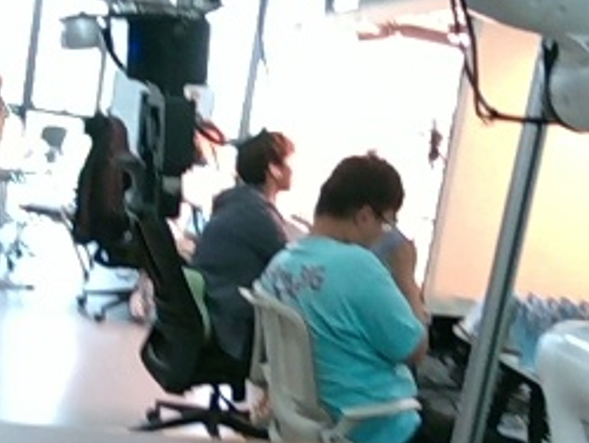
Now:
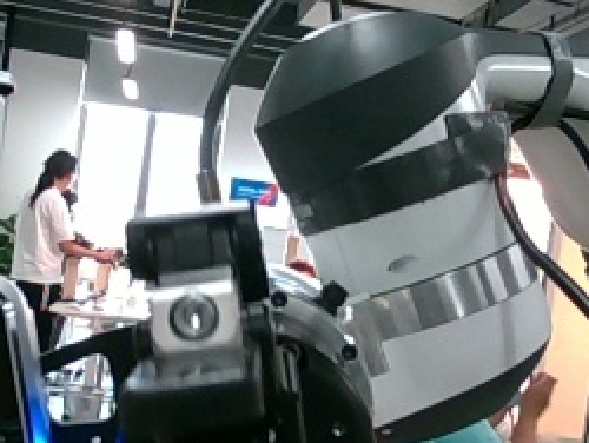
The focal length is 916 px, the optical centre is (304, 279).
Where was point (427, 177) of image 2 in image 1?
moved
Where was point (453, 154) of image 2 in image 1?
moved
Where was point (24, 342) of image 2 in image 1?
moved
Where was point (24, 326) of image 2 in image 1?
moved
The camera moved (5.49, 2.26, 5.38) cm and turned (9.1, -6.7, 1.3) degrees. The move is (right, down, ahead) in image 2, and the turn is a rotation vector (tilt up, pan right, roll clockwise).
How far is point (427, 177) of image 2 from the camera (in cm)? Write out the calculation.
Match in image 1: it moved, so can't triangulate
Depth ≈ 37.8 cm
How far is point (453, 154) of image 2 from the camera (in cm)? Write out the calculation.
Match in image 1: it moved, so can't triangulate
Depth ≈ 37.9 cm
